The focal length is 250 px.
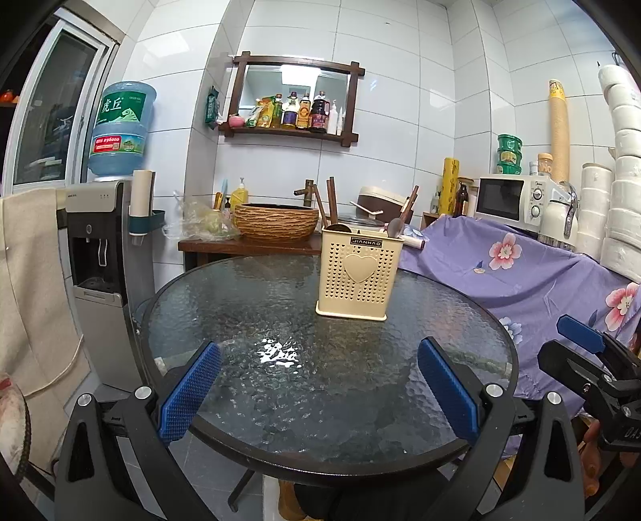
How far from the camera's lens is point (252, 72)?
1076mm

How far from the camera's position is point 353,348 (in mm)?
360

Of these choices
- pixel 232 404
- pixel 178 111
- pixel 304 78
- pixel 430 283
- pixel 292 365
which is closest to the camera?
pixel 232 404

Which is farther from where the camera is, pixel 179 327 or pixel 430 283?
pixel 430 283

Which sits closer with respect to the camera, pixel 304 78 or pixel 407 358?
pixel 407 358

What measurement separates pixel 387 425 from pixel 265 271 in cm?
52.6

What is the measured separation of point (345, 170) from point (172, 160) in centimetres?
93.0

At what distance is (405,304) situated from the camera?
1.751ft

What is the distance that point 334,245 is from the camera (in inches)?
16.09

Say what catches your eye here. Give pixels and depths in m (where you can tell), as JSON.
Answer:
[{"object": "purple flowered cloth", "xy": [533, 269]}, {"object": "woven basin", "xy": [276, 221], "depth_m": 0.947}, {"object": "water dispenser", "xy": [106, 257]}, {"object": "microwave", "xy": [511, 198], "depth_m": 0.829}, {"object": "round glass table", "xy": [281, 384]}, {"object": "cream perforated utensil holder", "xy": [358, 274], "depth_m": 0.422}]

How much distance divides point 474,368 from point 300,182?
1.255 m

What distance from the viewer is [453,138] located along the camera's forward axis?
132.7cm

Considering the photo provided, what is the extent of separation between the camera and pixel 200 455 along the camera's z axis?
2.131 feet

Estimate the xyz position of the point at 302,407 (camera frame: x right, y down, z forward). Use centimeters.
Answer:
(-1.9, 15.0, 23.7)

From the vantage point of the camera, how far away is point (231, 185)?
127.4 centimetres

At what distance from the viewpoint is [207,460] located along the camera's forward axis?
0.639 metres

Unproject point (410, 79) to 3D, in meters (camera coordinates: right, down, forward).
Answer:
(0.591, -1.249, 1.176)

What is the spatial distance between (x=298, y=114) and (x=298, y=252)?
0.788 metres
